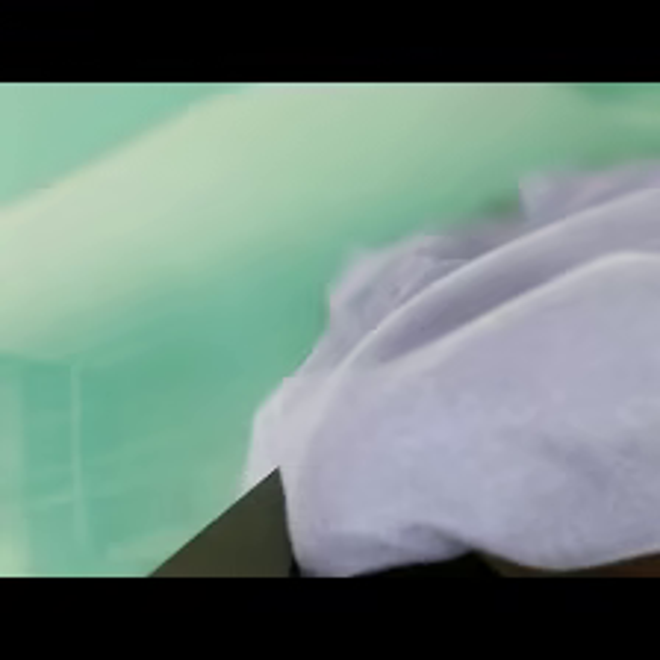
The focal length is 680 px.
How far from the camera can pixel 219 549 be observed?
4.43 inches

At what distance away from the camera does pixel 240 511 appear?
0.128m

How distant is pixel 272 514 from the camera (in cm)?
12.6
